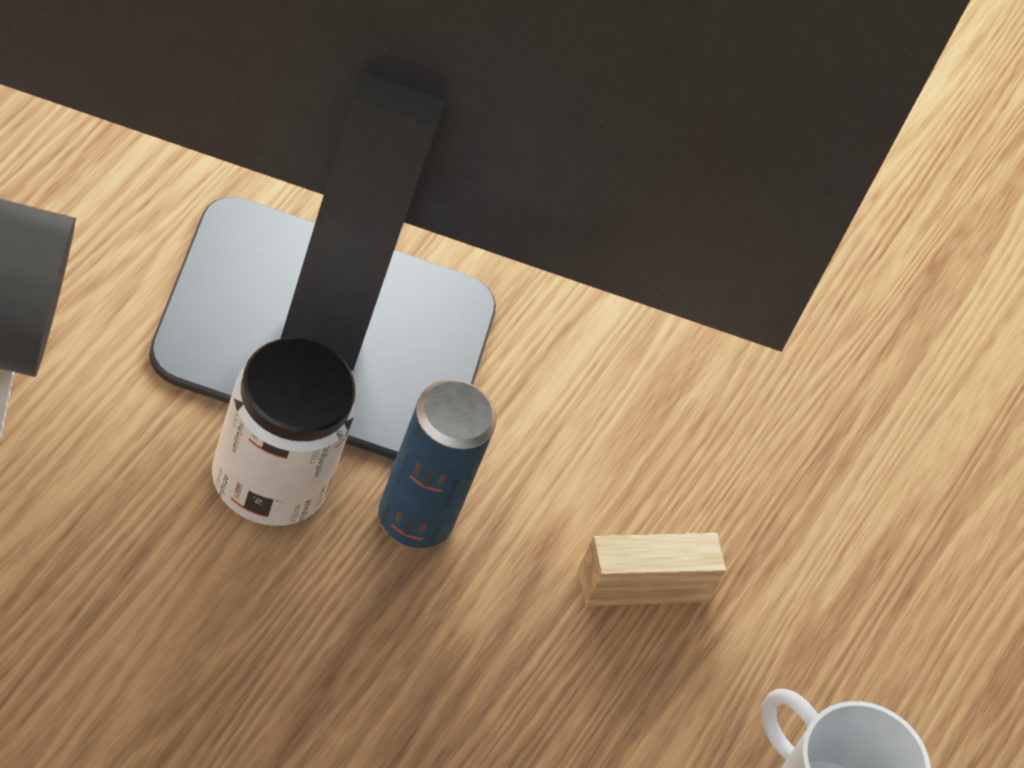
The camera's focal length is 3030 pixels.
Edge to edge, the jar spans 0.08m.
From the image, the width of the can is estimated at 0.05m.
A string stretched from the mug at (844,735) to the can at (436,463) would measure 0.32m.
